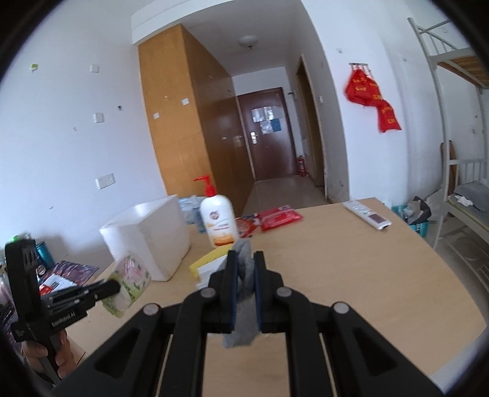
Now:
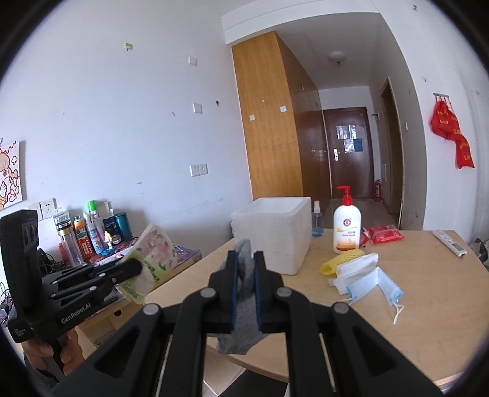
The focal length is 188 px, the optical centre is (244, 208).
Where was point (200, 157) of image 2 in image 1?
[105, 167]
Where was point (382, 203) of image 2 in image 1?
[308, 177]
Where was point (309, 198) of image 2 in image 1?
[172, 198]
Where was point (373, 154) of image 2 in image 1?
[292, 131]
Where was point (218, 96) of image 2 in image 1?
[121, 100]
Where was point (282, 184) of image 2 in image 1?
[193, 178]
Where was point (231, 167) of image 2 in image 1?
[139, 171]
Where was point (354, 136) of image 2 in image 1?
[271, 117]
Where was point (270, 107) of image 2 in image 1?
[173, 102]
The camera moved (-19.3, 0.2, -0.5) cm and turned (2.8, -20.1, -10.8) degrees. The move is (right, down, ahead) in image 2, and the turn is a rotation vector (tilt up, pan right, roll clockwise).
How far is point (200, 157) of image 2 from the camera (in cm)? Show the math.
Match in image 1: (105, 167)
Lens distortion: too large to triangulate
Depth by eye: about 143.1 cm
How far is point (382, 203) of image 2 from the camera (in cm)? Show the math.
Match in image 1: (308, 177)
Lens distortion: too large to triangulate
Depth by eye: about 303.9 cm
